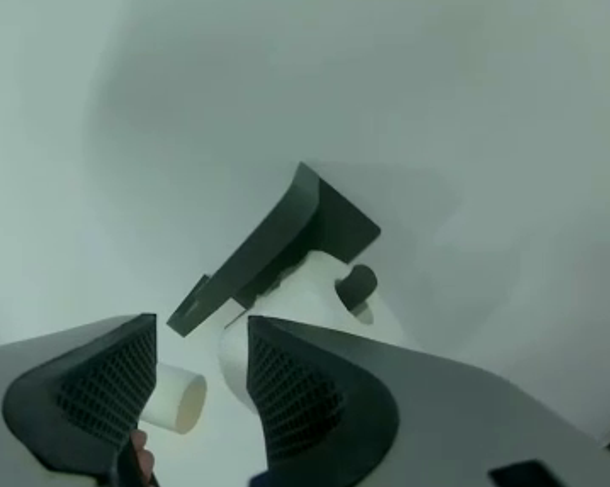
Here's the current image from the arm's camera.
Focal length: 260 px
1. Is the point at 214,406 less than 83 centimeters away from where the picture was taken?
yes
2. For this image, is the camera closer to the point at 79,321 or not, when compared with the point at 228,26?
no
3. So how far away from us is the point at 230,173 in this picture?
23.2 centimeters
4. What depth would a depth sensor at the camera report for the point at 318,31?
17.3 centimeters
